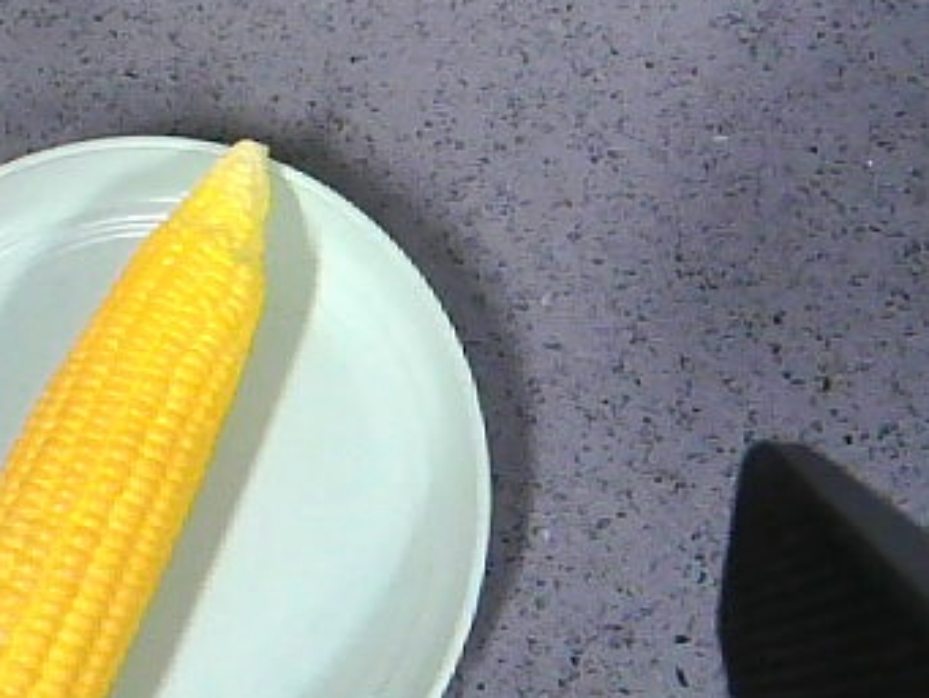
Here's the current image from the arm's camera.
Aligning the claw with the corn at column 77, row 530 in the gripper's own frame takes 6.1 centimetres left and 11.6 centimetres down.
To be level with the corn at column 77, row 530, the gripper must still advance 16.9 centimetres.
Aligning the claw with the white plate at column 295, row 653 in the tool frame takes 1.0 centimetres left and 16.0 centimetres down.
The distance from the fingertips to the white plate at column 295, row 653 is 24.0 centimetres.
